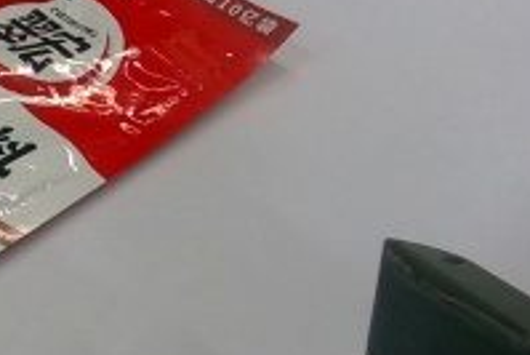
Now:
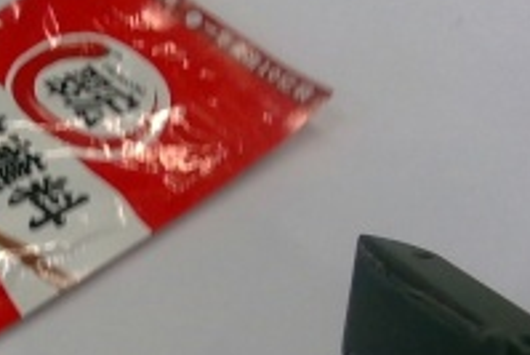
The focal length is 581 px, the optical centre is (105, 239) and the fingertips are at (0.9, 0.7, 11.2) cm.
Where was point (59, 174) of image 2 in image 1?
[4, 123]
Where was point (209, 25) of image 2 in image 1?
out of view
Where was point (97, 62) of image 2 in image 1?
[44, 5]
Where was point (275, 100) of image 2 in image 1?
[237, 37]
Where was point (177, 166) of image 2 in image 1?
[132, 110]
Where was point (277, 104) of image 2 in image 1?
[239, 41]
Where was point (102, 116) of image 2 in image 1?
[50, 61]
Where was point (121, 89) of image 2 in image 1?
[70, 32]
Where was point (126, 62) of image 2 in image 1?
[76, 4]
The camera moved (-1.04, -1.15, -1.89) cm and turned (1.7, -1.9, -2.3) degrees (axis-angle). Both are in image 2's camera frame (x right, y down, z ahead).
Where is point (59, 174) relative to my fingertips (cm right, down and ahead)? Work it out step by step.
In image 1: (4, 123)
Lens distortion: small
With the camera's turn undone = (4, 123) rotated by (-1.7, 1.9, 2.3) degrees = (29, 138)
Shift in y = 138 - 174 = -36 px
Pixels from centre = 138 - 239 = -101 px
Depth = (focal length * move down - pixels from centre * move ahead) / shift = (581 * (-1.15) - (-101) * (-1.89)) / (-36) = (-668.15 - 190.89) / (-36) = -859.04 / (-36) = 23.9 cm
Right of the camera = (x - centre x) * depth / focal length = (59 - 105) * 23.9 / 581 = -1.9 cm
Down from the camera = (y - centre y) * depth / focal length = (174 - 239) * 23.9 / 581 = -2.7 cm
Offset = (right, down, depth) - fingertips = (-1.9, -2.7, 23.9) - (0.9, 0.7, 11.2) = (-2.8, -3.4, 12.7) cm
Is that point where the fingertips would close? no
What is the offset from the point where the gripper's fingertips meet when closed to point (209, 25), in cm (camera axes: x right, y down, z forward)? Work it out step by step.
In image 1: out of view, so can't triangulate
Estimated depth ≈ 27.9 cm
Right of the camera = (x - centre x) * depth / focal length = (209 - 105) * 27.9 / 581 = 5.0 cm
Down from the camera = (y - centre y) * depth / focal length = (25 - 239) * 27.9 / 581 = -10.3 cm
Offset = (right, down, depth) - fingertips = (5.0, -10.3, 27.9) - (0.9, 0.7, 11.2) = (4.1, -11.0, 16.7) cm
Is that point where the fingertips would close? no
